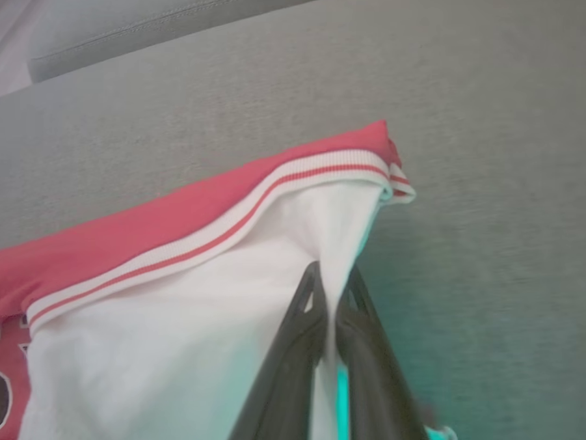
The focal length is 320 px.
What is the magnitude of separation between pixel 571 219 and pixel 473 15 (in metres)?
0.188

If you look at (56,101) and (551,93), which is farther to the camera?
(56,101)

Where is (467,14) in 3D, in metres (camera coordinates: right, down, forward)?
(0.137, -0.162, 0.246)

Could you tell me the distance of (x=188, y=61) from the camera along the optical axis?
30.5 centimetres

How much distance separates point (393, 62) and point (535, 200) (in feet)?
0.456

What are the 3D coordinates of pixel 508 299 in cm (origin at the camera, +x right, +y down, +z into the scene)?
(9.8, 3.6, 13.4)

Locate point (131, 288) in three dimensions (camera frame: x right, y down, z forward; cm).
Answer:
(-7.7, 3.3, 15.9)

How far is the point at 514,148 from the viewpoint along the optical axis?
0.557 feet

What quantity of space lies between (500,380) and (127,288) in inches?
6.84

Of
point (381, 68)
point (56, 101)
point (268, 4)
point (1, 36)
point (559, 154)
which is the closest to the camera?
point (559, 154)

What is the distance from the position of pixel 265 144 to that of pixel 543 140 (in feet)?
0.542

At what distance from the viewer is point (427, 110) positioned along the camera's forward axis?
0.652 ft

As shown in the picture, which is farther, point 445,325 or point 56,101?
point 56,101

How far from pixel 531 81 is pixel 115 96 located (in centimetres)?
32.4

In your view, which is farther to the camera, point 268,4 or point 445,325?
point 268,4

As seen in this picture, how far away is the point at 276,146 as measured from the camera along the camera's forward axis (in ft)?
0.695

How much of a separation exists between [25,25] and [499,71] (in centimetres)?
225.7

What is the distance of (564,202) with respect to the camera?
0.485ft

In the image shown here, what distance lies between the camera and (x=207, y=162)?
220mm

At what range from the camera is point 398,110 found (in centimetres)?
20.4

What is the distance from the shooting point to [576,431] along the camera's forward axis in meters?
0.105

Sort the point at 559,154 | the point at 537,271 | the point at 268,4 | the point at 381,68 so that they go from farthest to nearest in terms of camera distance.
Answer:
the point at 268,4
the point at 381,68
the point at 559,154
the point at 537,271

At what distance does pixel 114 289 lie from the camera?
157mm
